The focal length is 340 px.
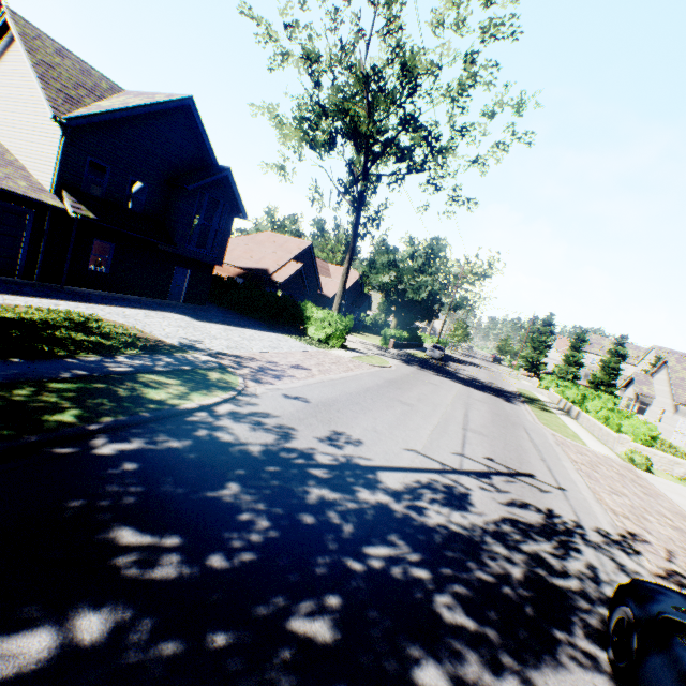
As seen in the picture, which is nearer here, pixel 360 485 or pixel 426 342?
pixel 360 485

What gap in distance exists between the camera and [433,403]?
15531 mm

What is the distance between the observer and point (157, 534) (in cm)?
394

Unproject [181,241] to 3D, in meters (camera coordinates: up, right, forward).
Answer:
(5.90, -9.40, 19.98)

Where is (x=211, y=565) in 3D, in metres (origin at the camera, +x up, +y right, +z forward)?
(-2.44, -1.44, 3.76)

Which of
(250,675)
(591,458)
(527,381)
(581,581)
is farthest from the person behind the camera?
(527,381)

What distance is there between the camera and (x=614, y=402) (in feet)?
140

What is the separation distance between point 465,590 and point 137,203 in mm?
32252

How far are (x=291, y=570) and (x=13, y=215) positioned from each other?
18.2m

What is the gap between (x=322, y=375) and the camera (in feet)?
46.3

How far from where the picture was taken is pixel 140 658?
2725 mm

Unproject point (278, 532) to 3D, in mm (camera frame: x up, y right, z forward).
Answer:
(-2517, -863, 4562)

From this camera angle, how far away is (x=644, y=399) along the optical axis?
36719mm

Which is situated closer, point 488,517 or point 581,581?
point 581,581

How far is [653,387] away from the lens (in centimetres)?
3700

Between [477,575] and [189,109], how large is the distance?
23999 millimetres

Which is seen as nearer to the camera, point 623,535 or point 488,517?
point 488,517

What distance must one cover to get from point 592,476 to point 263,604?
486 inches

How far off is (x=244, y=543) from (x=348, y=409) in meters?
6.67

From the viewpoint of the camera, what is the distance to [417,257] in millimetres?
44875

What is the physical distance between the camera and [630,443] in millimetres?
16609

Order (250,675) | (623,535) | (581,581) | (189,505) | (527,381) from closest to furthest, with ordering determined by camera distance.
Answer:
(250,675) < (189,505) < (581,581) < (623,535) < (527,381)

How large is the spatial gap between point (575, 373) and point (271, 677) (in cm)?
6912
